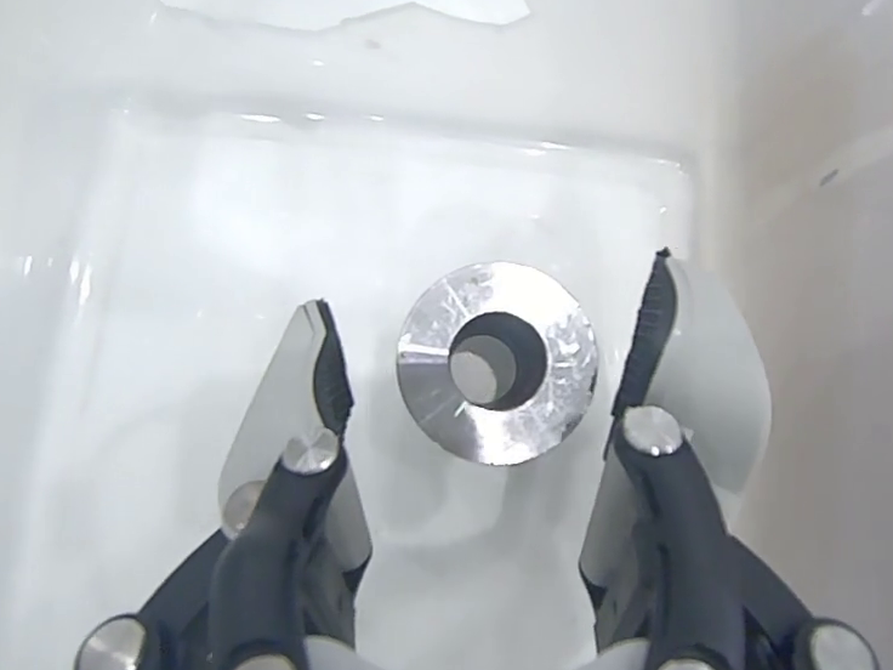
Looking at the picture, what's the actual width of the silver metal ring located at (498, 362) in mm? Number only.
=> 38
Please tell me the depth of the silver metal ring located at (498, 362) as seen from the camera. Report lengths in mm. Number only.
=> 114
